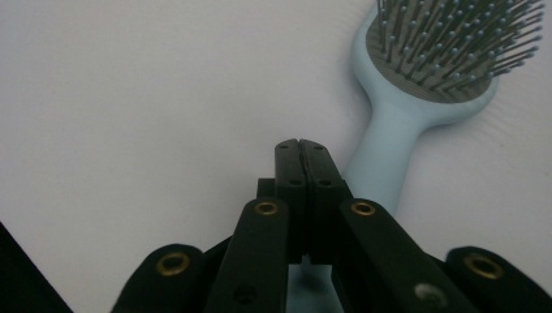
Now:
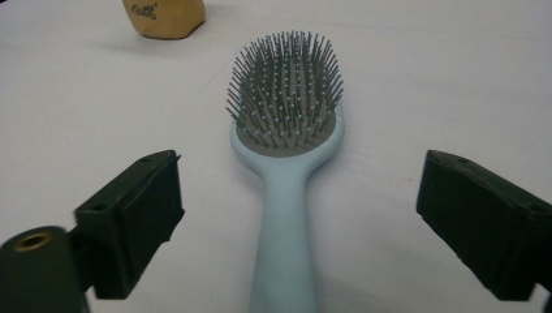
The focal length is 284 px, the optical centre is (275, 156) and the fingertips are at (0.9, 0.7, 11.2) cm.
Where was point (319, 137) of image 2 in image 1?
[464, 93]
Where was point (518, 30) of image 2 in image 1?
out of view
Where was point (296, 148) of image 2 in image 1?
[430, 91]
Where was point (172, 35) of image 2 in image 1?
out of view
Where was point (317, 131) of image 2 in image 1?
[465, 85]
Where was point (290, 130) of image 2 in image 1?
[443, 66]
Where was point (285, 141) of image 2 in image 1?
[426, 78]
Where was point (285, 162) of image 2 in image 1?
[408, 100]
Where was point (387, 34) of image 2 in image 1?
out of view
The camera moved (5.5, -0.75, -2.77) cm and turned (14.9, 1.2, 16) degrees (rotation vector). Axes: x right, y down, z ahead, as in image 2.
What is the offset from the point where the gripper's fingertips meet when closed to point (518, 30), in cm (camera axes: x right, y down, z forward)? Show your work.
In image 1: out of view, so can't triangulate
Estimated depth ≈ 23.7 cm
Right of the camera ≈ 20.5 cm
Down from the camera ≈ -10.6 cm
Offset = (right, down, depth) − fingertips = (20.5, -10.6, 23.7) − (0.9, 0.7, 11.2) = (19.6, -11.3, 12.5) cm
Would closing now pinch that exact spot? no
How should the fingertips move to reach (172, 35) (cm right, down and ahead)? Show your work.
In image 1: out of view, so can't triangulate
Estimated depth ≈ 30.7 cm
Right of the camera = (x − centre x) × depth / focal length = (172 − 275) × 30.7 / 284 = -11.1 cm
Down from the camera = (y − centre y) × depth / focal length = (35 − 156) × 30.7 / 284 = -13.1 cm
Offset = (right, down, depth) − fingertips = (-11.1, -13.1, 30.7) − (0.9, 0.7, 11.2) = (-12.0, -13.8, 19.5) cm
Would closing now pinch that exact spot? no
